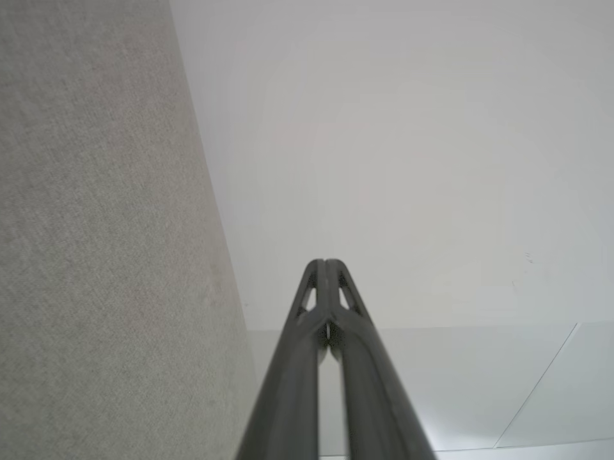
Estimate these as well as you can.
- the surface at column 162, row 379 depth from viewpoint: 27 centimeters
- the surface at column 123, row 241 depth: 22 centimeters
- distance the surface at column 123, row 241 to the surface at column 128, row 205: 3 centimeters
